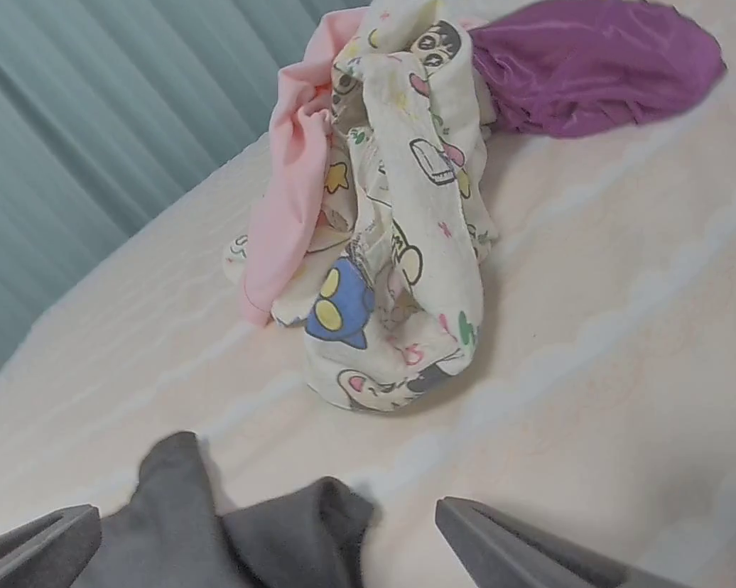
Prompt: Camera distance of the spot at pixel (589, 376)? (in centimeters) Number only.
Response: 12.9

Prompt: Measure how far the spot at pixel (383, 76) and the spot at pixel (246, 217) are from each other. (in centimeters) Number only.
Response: 33.2

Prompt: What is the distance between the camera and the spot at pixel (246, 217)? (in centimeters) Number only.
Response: 46.3

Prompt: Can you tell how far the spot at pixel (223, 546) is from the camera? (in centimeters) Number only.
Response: 12.4

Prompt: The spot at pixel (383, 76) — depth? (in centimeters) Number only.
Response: 17.6

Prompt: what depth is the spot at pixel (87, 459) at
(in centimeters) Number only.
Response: 22.5

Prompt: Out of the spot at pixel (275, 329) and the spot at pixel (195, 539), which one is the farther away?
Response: spot at pixel (275, 329)

